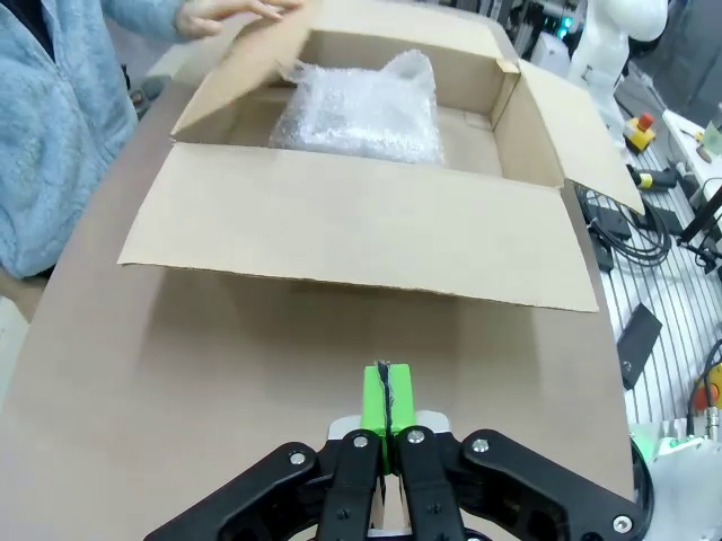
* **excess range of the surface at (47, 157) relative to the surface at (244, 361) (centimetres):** 6.6
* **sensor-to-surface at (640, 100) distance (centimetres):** 276.2
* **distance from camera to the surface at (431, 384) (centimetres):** 33.0
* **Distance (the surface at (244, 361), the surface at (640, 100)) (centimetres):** 389.9
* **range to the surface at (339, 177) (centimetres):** 30.4
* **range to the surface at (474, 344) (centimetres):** 35.5
